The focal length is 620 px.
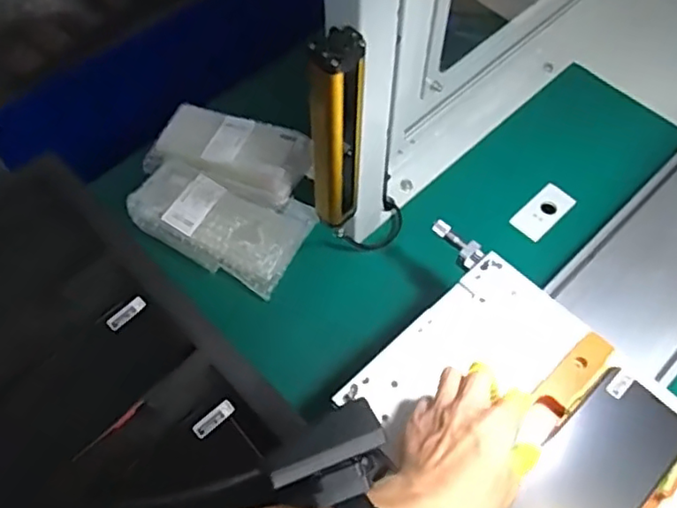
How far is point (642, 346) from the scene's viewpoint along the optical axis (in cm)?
53.2

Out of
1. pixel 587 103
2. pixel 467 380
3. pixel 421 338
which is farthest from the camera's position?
pixel 587 103

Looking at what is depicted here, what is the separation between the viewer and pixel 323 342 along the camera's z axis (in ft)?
2.041

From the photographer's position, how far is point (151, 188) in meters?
0.676

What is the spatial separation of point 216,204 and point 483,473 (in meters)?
0.406

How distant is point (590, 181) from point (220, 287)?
436 millimetres

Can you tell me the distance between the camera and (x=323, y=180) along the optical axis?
0.500 meters

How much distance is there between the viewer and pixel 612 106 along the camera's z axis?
0.764 m

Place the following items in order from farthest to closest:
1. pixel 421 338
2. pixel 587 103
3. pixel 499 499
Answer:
pixel 587 103, pixel 421 338, pixel 499 499

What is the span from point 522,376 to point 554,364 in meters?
0.027

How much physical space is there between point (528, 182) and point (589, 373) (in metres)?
0.296

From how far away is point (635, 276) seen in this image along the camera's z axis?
1.861 ft

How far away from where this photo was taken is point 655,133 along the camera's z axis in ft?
2.419

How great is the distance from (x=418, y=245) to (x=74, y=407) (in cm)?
37.7

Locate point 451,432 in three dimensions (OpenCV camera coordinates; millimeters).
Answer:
(71, 113, 392)

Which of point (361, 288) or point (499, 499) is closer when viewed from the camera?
point (499, 499)

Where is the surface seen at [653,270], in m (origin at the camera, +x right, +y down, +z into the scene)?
(0.290, 0.015, 0.569)

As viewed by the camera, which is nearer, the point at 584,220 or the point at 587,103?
the point at 584,220

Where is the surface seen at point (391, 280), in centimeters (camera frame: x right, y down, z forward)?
(5.5, 2.8, 65.2)

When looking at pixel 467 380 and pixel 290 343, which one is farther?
pixel 290 343

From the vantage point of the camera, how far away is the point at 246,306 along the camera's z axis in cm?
64.1

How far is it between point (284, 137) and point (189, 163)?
11.0 centimetres

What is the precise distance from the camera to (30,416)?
0.429 m
